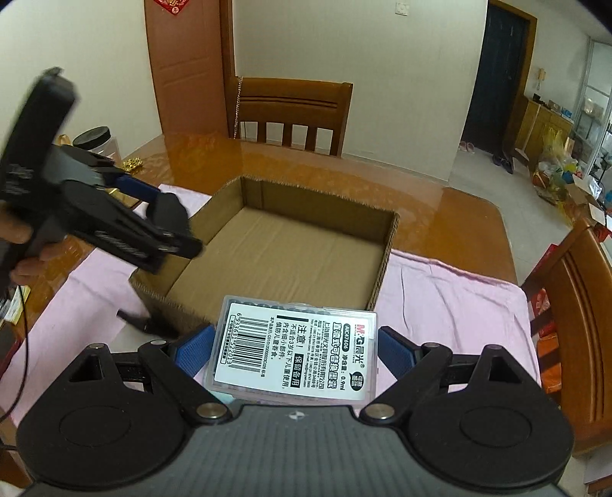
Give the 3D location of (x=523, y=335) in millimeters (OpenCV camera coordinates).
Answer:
(327, 106, 302)

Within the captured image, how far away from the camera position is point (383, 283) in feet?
1.242

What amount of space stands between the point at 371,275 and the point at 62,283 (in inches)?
19.61

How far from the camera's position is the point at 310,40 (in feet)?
5.076

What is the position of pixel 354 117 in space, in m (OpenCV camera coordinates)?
(0.430, -1.076, 1.892)

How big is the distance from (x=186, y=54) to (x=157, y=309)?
1.890m

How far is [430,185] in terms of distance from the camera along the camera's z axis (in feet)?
1.858

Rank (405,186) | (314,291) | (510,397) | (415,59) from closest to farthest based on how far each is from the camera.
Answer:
(510,397) < (314,291) < (405,186) < (415,59)

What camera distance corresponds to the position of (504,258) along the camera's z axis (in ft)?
1.377

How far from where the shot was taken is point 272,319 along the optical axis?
0.127 m

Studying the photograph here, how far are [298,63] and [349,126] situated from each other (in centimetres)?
62.4

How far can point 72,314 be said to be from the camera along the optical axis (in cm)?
32.3

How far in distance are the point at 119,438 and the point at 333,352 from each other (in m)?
0.095

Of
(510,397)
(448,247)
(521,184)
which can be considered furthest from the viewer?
(521,184)

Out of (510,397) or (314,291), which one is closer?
(510,397)

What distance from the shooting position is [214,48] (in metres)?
1.605

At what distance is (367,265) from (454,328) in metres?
0.149

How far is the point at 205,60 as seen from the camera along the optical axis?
5.226ft

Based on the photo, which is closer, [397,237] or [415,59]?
[397,237]

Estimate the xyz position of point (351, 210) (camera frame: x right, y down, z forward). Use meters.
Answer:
(0.079, -0.074, 0.400)

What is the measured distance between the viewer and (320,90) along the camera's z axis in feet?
2.419

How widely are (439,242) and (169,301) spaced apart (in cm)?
41.5
